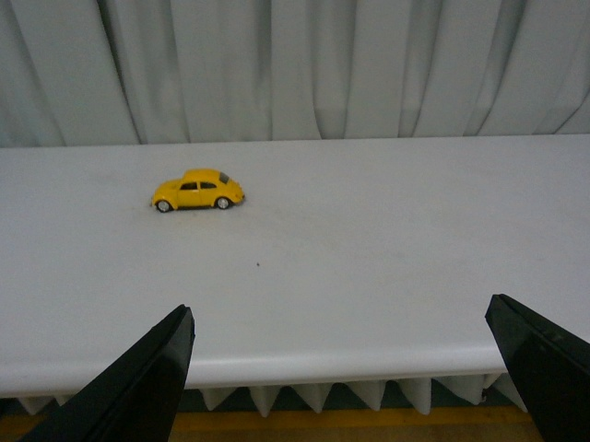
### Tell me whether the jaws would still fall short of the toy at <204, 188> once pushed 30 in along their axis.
nope

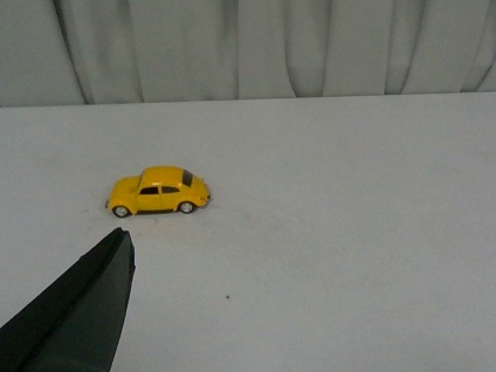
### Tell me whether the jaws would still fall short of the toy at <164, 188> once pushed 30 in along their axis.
nope

